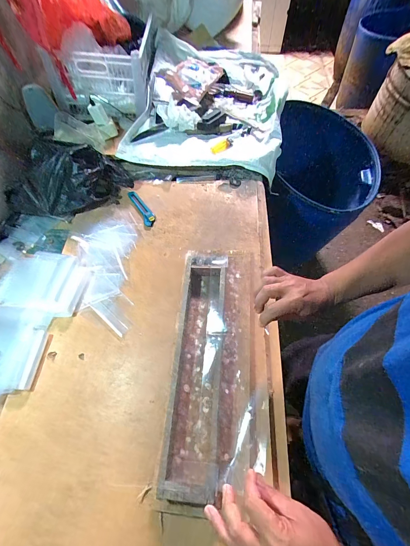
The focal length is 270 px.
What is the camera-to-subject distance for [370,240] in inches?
65.15

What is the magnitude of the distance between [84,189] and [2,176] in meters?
0.204

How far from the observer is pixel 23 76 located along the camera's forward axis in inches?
27.68

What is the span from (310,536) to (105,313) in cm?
50.2

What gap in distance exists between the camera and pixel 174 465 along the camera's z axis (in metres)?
0.446

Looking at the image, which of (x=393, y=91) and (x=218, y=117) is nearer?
(x=218, y=117)

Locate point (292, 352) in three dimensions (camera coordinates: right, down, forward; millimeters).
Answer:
(227, 207, 706)

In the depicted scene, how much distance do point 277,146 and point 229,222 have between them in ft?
1.134

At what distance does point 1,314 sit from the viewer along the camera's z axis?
59.7 cm

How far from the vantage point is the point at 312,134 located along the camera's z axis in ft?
3.781

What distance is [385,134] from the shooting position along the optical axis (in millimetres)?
1502

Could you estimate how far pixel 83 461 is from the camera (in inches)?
18.65

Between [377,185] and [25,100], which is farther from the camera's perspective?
[377,185]

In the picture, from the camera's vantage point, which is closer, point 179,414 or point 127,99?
point 179,414

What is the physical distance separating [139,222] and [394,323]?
60.5 centimetres

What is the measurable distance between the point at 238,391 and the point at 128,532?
10.68 inches

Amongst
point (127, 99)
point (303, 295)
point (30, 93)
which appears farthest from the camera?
point (127, 99)

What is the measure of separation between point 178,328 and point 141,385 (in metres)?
0.133

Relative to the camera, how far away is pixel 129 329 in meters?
0.588

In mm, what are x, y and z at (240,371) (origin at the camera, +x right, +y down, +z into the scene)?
(68, 186, 516)

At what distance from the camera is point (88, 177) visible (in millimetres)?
706

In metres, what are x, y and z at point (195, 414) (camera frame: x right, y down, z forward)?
(-0.018, 0.253, 0.486)

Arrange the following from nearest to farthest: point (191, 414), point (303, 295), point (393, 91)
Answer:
point (303, 295), point (191, 414), point (393, 91)
